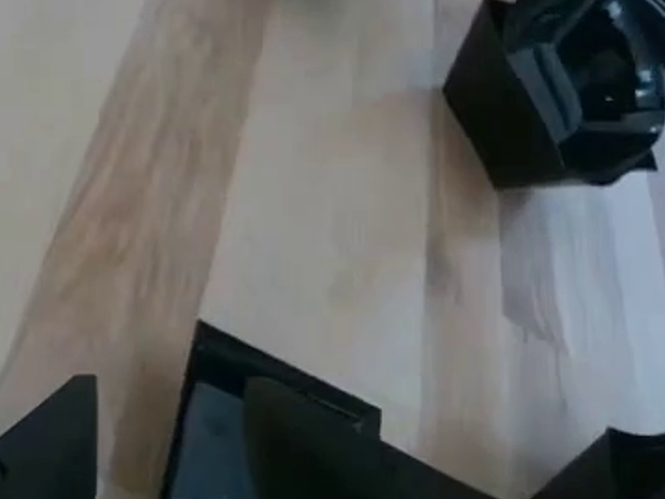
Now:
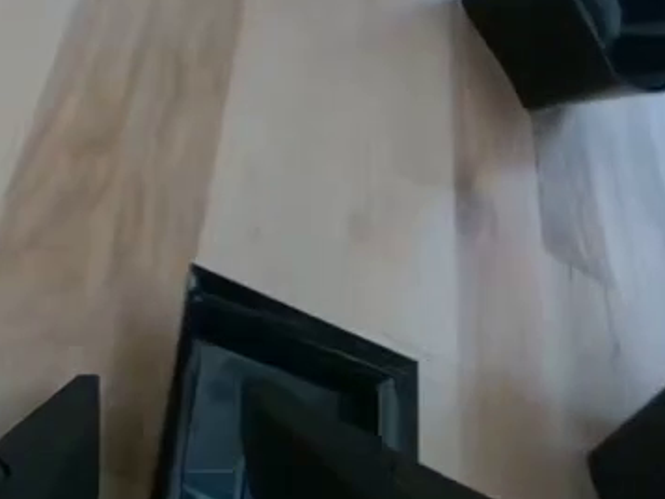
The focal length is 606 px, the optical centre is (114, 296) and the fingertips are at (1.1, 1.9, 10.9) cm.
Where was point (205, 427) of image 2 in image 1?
[204, 456]
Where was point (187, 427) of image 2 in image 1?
[187, 454]
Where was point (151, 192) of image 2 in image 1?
[165, 255]
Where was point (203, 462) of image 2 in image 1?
[197, 491]
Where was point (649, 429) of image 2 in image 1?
[579, 478]
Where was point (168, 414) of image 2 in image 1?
[172, 444]
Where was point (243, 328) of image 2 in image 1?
[237, 374]
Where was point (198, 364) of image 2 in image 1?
[199, 402]
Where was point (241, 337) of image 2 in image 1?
[235, 382]
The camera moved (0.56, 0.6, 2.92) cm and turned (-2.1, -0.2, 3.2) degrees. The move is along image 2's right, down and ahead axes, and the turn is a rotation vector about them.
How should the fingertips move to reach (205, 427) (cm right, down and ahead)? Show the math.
Same point in image 1: (204, 456)
Lens distortion: small
Corrected for the turn = (204, 456) rotated by (2.1, 0.2, -3.2) degrees = (213, 427)
Disparity in x = 213 - 205 = 8 px, too small to triangulate
Depth by eye ≈ 12.8 cm
Right of the camera = (x - centre x) · depth / focal length = (205 - 114) · 12.8 / 606 = 1.9 cm
Down from the camera = (y - centre y) · depth / focal length = (427 - 296) · 12.8 / 606 = 2.8 cm
From the fingertips = (right, down, depth) - fingertips = (1.9, 2.8, 12.8) - (1.1, 1.9, 10.9) = (0.8, 0.9, 1.9) cm
Would closing now pinch that exact spot? maybe
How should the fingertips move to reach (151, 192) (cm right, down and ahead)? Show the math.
Same point in image 1: (165, 255)
Lens distortion: small
Corrected for the turn = (165, 255) rotated by (2.1, 0.2, -3.2) degrees = (164, 230)
Disparity in y = 230 - 192 = 38 px
Pixels from centre = 230 - 296 = -66 px
Depth = (focal length · move down - pixels from centre · move ahead) / disparity = (606 · 0.6 - (-66) · 2.92) / 38 = (363.6 - (-192.72)) / 38 = 556.32 / 38 = 14.6 cm
Right of the camera = (x - centre x) · depth / focal length = (151 - 114) · 14.6 / 606 = 0.9 cm
Down from the camera = (y - centre y) · depth / focal length = (192 - 296) · 14.6 / 606 = -2.5 cm
From the fingertips = (right, down, depth) - fingertips = (0.9, -2.5, 14.6) - (1.1, 1.9, 10.9) = (-0.2, -4.4, 3.7) cm
Would closing now pinch that exact spot? no
